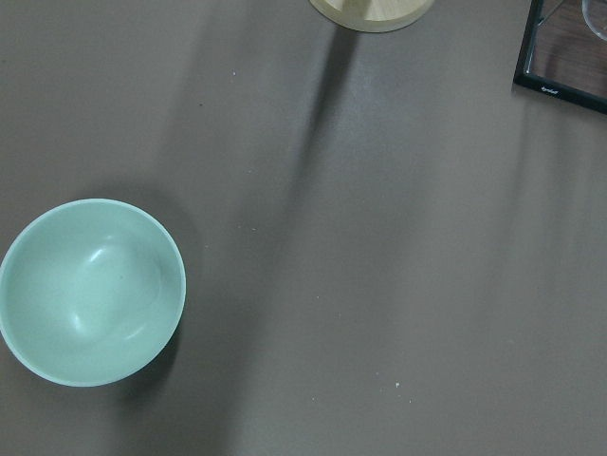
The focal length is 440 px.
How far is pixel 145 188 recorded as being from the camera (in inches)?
15.37

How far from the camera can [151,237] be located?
0.350 m

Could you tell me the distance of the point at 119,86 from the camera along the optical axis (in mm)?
404

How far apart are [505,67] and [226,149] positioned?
290 mm

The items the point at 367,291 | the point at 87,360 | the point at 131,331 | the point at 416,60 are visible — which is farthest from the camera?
the point at 416,60

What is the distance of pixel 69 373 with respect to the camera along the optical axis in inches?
12.47

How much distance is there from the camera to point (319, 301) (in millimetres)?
386

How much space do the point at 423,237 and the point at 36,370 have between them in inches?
12.87

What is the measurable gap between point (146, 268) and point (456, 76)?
0.345 meters

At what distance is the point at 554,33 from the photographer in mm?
444

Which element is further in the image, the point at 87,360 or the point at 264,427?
the point at 264,427

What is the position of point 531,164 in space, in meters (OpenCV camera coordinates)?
(0.220, -0.060, 0.424)

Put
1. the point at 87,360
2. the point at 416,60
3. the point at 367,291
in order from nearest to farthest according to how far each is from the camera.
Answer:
the point at 87,360 < the point at 367,291 < the point at 416,60

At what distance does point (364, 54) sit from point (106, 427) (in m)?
0.404

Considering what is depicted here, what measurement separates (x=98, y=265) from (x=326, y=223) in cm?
20.0

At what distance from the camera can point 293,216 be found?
0.397 metres

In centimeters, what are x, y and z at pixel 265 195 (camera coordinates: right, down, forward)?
(-3.6, -2.8, 39.8)

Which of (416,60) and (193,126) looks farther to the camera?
(416,60)

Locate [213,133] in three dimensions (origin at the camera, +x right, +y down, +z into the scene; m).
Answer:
(-0.084, -0.086, 0.404)

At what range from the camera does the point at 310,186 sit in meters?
0.403

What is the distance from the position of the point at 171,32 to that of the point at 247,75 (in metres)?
0.083

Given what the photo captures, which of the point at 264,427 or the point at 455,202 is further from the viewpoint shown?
the point at 455,202

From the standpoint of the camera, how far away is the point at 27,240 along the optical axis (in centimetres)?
32.7
